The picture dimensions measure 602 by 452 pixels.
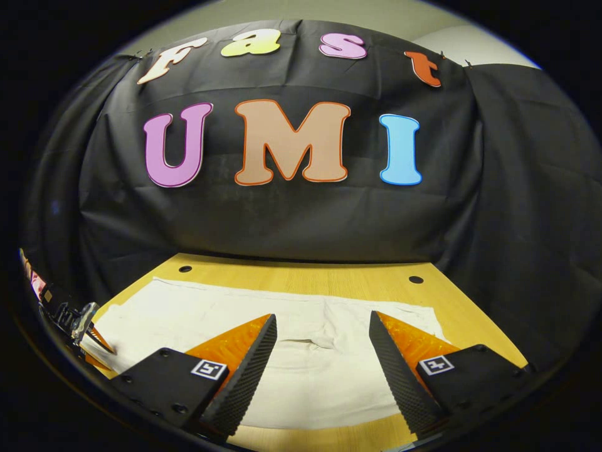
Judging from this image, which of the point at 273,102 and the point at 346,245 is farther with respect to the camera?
the point at 346,245

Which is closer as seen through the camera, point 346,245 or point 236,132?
point 236,132

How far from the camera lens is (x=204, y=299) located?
476mm

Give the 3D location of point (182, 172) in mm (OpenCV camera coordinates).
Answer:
(-398, -201, 566)

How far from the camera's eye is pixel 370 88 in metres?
0.541

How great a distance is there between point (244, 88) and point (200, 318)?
2.588 ft

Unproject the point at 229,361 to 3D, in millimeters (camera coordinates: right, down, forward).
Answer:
(-43, 85, 84)

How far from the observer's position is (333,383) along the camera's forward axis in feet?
0.833

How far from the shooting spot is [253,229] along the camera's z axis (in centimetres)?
68.7

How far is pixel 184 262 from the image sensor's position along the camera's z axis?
705 mm

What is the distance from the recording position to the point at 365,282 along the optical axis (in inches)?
23.98

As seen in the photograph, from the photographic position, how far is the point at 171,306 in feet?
1.382

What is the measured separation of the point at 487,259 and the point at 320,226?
0.785 m

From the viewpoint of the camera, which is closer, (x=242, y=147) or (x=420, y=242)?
(x=242, y=147)

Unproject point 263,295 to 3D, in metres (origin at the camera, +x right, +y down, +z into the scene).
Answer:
(-0.109, 0.223, 0.535)

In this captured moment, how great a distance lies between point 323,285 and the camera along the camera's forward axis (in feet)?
1.995

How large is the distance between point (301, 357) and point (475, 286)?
35.19 inches

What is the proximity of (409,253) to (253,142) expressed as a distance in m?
0.743

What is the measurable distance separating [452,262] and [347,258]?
527mm

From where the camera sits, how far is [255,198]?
65.0 centimetres

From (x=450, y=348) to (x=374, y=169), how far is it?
654 millimetres
